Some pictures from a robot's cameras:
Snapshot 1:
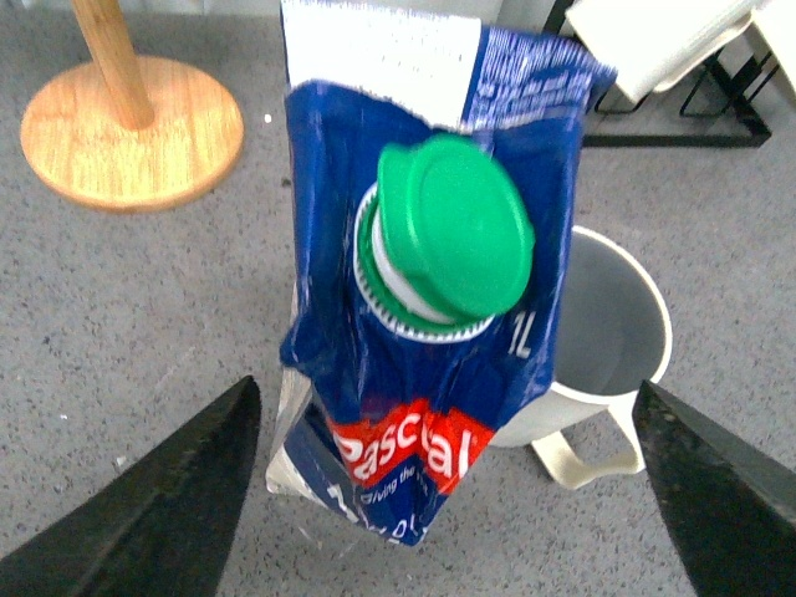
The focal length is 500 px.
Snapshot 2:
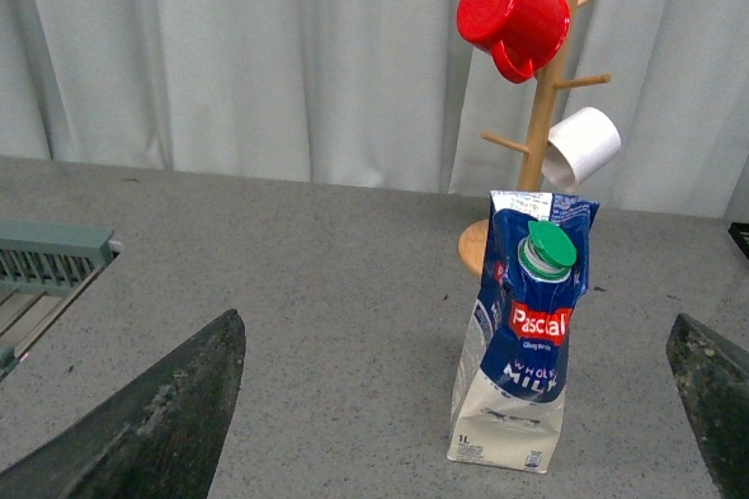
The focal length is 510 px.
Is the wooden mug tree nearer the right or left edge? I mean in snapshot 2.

right

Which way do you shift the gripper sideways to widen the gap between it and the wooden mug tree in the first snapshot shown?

right

